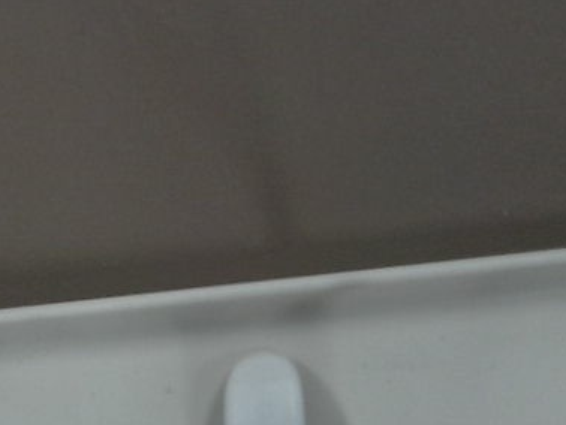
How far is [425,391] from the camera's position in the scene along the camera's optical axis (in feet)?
0.532

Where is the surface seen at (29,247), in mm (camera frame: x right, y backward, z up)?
(-59, -158, -8)

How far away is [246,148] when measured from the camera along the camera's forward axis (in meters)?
0.164

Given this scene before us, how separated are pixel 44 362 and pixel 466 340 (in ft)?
0.320

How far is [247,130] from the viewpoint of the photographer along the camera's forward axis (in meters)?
0.164

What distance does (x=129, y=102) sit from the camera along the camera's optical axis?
0.532ft

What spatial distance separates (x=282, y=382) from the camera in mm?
157

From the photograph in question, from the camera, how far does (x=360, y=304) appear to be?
0.160m

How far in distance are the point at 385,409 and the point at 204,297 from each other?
0.050 m

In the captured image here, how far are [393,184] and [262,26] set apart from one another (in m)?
0.048

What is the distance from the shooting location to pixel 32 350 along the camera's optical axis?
0.154m

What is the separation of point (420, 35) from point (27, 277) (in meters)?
0.107

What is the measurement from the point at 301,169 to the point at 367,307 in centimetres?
3.5

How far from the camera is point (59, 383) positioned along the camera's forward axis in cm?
15.5

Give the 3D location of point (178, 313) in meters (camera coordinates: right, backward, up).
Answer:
(-0.023, -0.153, -0.023)

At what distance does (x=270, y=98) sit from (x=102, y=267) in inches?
2.19

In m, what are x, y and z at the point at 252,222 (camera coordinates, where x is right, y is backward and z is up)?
(-0.007, -0.163, -0.002)

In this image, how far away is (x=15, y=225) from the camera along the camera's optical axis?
158 millimetres
